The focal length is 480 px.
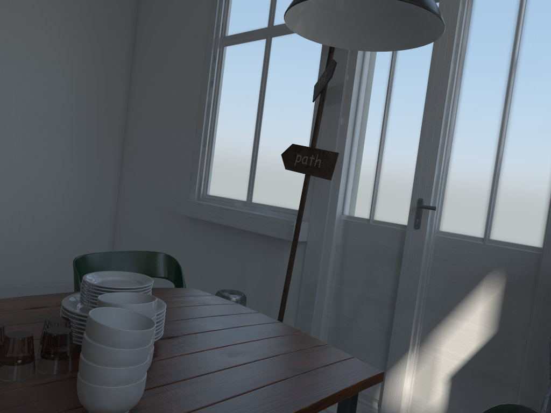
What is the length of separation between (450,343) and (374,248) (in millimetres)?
700

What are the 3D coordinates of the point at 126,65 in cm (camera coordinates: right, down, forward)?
(-164, -164, 523)

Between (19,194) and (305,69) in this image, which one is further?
(19,194)

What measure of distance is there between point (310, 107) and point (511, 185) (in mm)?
1513

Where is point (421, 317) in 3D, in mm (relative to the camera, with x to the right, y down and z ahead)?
(829, 581, 2706)

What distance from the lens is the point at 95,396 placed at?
3.15 ft

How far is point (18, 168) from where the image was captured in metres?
4.62

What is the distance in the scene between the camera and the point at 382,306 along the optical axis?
290 cm

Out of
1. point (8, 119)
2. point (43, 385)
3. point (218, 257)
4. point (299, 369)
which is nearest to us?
point (43, 385)

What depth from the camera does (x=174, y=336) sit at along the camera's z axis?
5.07ft

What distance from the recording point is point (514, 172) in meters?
2.41

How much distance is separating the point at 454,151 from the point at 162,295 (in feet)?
5.70

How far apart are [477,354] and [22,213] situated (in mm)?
4242

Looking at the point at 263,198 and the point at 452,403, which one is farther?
the point at 263,198

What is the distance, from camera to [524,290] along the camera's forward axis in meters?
2.33

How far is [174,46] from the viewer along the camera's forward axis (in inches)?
183

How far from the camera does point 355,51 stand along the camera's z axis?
121 inches

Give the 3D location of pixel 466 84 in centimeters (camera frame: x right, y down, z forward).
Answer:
(104, -71, 260)

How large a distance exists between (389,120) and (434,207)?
679 mm

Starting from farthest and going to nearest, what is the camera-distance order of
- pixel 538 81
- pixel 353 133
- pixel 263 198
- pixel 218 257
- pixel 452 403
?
1. pixel 218 257
2. pixel 263 198
3. pixel 353 133
4. pixel 452 403
5. pixel 538 81

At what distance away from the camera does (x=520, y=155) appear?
239 cm

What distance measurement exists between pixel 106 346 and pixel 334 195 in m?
2.34

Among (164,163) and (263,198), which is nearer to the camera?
(263,198)
